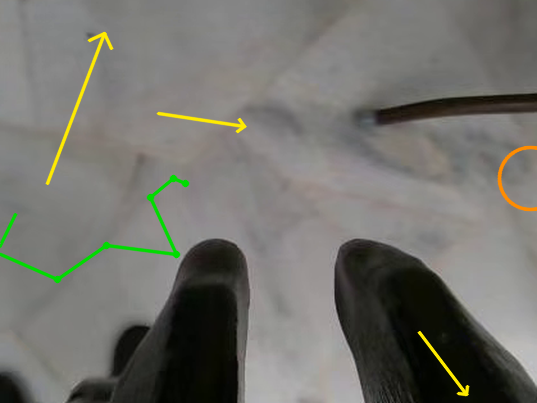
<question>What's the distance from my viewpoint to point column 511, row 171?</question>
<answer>0.725 m.</answer>
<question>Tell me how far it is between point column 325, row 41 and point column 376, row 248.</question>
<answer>0.716 m.</answer>
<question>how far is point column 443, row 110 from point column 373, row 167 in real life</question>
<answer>0.113 m.</answer>
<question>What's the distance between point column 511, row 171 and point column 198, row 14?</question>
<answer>0.501 m.</answer>
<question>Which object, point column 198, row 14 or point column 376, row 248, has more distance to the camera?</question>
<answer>Point column 198, row 14.</answer>
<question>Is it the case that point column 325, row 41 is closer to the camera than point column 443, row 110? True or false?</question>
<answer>False.</answer>
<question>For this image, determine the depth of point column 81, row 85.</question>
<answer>0.719 m.</answer>
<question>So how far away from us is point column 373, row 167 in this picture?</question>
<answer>0.707 m.</answer>
